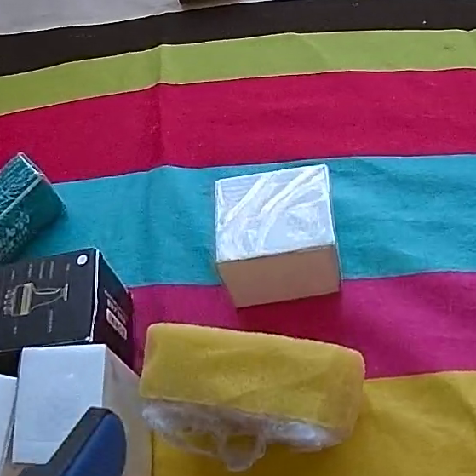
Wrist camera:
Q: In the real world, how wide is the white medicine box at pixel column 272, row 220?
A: 42 mm
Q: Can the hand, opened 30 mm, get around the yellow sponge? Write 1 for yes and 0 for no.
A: 0
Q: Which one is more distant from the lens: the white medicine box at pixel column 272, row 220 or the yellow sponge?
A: the white medicine box
